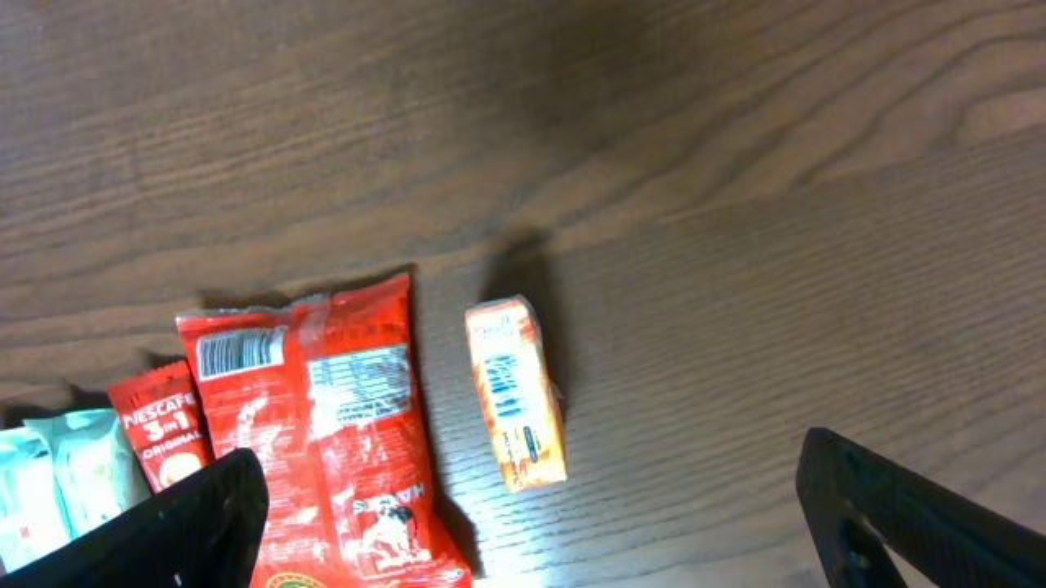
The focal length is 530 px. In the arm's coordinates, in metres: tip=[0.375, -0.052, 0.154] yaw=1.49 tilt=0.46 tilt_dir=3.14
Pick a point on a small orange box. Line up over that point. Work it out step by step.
Small orange box: pixel (510, 374)
Where the gripper would land: (530, 389)
Gap right in the picture ≈ -0.007 m
Gap up in the picture ≈ 0.005 m
Picture right, in the arm's axes = (cos(yaw), sin(yaw)) = (cos(1.49), sin(1.49)) = (0.081, 0.997)
Picture up, in the arm's axes = (-sin(yaw), cos(yaw)) = (-0.997, 0.081)
Move = gap right × picture right + gap up × picture up = -0.007 × (0.081, 0.997) + 0.005 × (-0.997, 0.081) = (-0.006, -0.007) m
New position = tip + move = (0.375, -0.052) + (-0.006, -0.007) = (0.369, -0.059) m
Distance to move = √((-0.006)² + (-0.007)²) = 0.009 m
Already lined up (within 0.02 m)? 0.009 < 0.02, so yes
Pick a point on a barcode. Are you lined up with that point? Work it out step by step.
Barcode: pixel (234, 351)
Where the gripper would land: (530, 389)
Gap right in the picture ≈ -0.133 m
Gap up in the picture ≈ 0.011 m
Picture right, in the arm's axes = (cos(yaw), sin(yaw)) = (cos(1.49), sin(1.49)) = (0.081, 0.997)
Picture up, in the arm's axes = (-sin(yaw), cos(yaw)) = (-0.997, 0.081)
Move = gap right × picture right + gap up × picture up = -0.133 × (0.081, 0.997) + 0.011 × (-0.997, 0.081) = (-0.022, -0.132) m
New position = tip + move = (0.375, -0.052) + (-0.022, -0.132) = (0.353, -0.184) m
Distance to move = √((-0.022)² + (-0.132)²) = 0.134 m
Lined up (within 0.02 m)? 0.134 ≥ 0.02, so no
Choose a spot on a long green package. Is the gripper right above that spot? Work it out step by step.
Long green package: pixel (100, 482)
Where the gripper would land: (530, 389)
Gap right in the picture ≈ -0.198 m
Gap up in the picture ≈ -0.050 m
Picture right, in the arm's axes = (cos(yaw), sin(yaw)) = (cos(1.49), sin(1.49)) = (0.081, 0.997)
Picture up, in the arm's axes = (-sin(yaw), cos(yaw)) = (-0.997, 0.081)
Move = gap right × picture right + gap up × picture up = -0.198 × (0.081, 0.997) + (-0.050) × (-0.997, 0.081) = (0.034, -0.201) m
New position = tip + move = (0.375, -0.052) + (0.034, -0.201) = (0.409, -0.253) m
Distance to move = √(0.034² + (-0.201)²) = 0.204 m
Lined up (within 0.02 m)? 0.204 ≥ 0.02, so no
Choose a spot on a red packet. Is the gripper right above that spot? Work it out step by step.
Red packet: pixel (154, 399)
Where the gripper would land: (530, 389)
Gap right in the picture ≈ -0.178 m
Gap up in the picture ≈ -0.013 m
Picture right, in the arm's axes = (cos(yaw), sin(yaw)) = (cos(1.49), sin(1.49)) = (0.081, 0.997)
Picture up, in the arm's axes = (-sin(yaw), cos(yaw)) = (-0.997, 0.081)
Move = gap right × picture right + gap up × picture up = -0.178 × (0.081, 0.997) + (-0.013) × (-0.997, 0.081) = (-0.001, -0.179) m
New position = tip + move = (0.375, -0.052) + (-0.001, -0.179) = (0.374, -0.231) m
Distance to move = √((-0.001)² + (-0.179)²) = 0.179 m
Lined up (within 0.02 m)? 0.179 ≥ 0.02, so no
